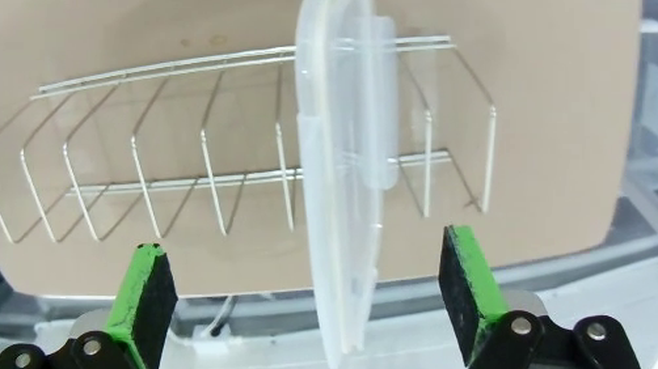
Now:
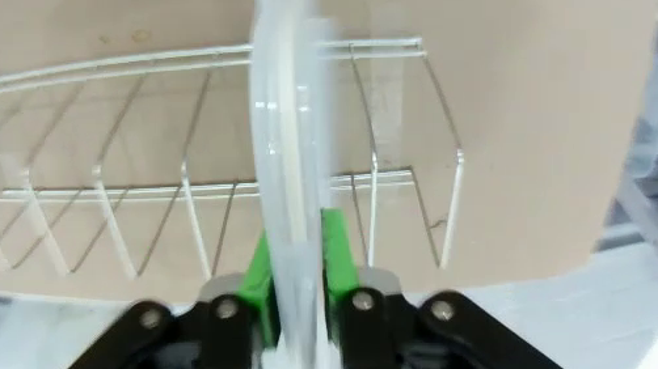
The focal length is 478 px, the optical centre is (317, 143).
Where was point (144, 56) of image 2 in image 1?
[221, 55]
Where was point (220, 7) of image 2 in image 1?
[287, 12]
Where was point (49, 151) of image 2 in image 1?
[125, 145]
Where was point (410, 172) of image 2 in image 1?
[447, 152]
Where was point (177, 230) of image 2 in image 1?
[241, 216]
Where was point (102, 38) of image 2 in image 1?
[183, 40]
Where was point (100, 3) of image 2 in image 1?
[182, 10]
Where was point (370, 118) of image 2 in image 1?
[411, 104]
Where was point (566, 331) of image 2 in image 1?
hidden
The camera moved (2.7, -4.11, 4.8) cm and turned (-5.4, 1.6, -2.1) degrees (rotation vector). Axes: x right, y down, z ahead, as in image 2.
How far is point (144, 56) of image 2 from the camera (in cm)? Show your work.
Match in image 1: (221, 55)
Lens distortion: too large to triangulate
Depth: about 25.3 cm
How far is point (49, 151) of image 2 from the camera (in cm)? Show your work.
Match in image 1: (125, 145)
Lens distortion: too large to triangulate
Depth: about 28.6 cm
